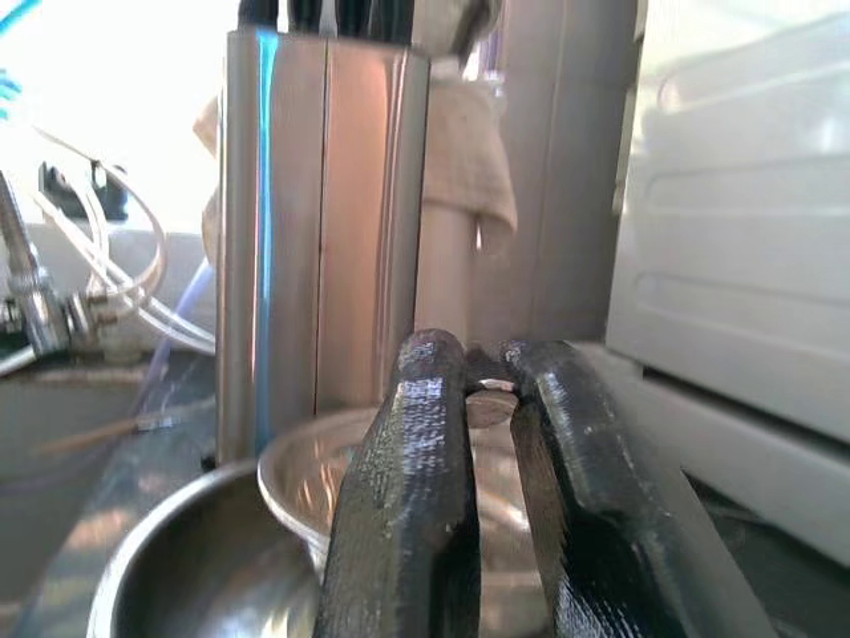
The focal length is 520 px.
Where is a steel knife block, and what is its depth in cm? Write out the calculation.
Location: (323, 138)
Opposite edges: (221, 244), (415, 256)
Size in the image = sqrt((415 - 221)^2 + (256 - 244)^2) = 194 px
True size ≈ 10.6 cm
Distance = focal length * true size / size in the image = 520 * 10.6 / 194 = 28.4 cm
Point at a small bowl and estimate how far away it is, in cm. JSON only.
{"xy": [302, 468], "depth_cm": 22.8}
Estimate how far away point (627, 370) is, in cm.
46.9
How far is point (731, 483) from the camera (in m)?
0.362
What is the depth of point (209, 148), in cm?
42.0
